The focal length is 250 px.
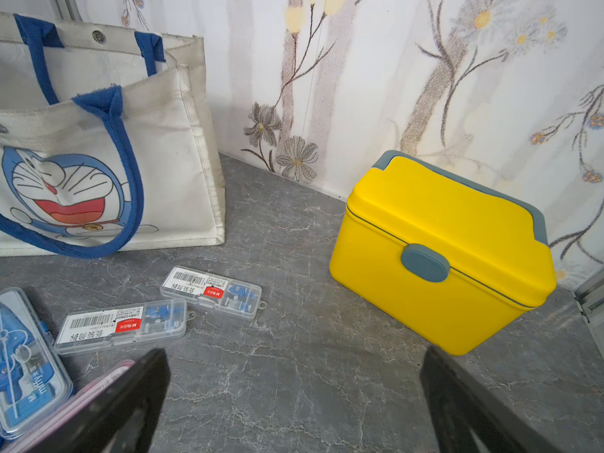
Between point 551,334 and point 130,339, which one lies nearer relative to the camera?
point 130,339

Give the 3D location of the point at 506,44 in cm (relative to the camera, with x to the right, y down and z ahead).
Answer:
(27.7, -23.1, 35.4)

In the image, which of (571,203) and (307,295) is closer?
(307,295)

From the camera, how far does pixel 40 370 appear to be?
9.52 inches

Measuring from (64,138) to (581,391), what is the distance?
61.9 cm

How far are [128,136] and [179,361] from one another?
22.9 cm

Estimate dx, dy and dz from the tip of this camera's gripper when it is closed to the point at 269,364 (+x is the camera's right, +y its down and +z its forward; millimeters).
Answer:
(-34, 99, 199)

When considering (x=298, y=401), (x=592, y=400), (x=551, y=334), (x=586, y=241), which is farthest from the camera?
(x=586, y=241)

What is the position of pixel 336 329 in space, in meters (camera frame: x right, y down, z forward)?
(0.045, 0.125, 0.339)

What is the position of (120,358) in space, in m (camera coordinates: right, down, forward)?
(-0.200, 0.135, 0.274)

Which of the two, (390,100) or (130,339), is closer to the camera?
(130,339)

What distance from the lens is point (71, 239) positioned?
29.9 cm

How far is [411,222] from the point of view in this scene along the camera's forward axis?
10.78 inches

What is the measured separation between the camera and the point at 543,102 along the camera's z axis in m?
0.369

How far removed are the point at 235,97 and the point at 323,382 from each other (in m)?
0.523

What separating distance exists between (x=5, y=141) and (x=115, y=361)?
21.8cm

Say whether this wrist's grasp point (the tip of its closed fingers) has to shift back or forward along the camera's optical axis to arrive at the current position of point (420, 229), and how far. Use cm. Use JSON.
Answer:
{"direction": "forward", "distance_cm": 17.3}

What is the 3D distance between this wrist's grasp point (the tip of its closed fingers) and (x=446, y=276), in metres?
0.225

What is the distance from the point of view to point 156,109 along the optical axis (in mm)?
250

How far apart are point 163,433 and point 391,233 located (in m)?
0.291

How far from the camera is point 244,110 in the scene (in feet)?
1.808

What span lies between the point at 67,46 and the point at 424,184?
506mm

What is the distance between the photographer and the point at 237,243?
416 millimetres

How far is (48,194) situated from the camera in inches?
9.78

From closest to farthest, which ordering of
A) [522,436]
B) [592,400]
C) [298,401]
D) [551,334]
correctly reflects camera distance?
[522,436]
[298,401]
[592,400]
[551,334]

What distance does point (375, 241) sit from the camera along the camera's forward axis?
302mm

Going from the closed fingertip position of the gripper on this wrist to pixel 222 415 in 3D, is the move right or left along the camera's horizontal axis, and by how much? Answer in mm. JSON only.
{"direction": "left", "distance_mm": 76}
